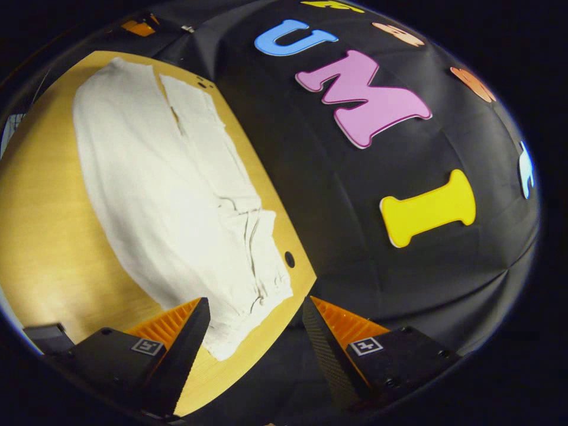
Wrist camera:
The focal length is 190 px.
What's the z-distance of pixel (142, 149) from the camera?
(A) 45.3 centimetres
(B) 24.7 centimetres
(B)

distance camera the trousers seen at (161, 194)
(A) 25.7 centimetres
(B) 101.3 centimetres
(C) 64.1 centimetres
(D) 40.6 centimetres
(A)

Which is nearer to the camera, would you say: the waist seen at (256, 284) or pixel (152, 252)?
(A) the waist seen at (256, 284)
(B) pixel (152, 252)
(B)

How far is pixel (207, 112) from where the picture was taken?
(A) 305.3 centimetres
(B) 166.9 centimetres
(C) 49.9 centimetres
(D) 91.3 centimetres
(C)

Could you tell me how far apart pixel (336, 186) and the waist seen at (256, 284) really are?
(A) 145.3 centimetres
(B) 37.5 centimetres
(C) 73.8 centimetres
(B)

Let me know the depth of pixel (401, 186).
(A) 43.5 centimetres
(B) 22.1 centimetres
(A)

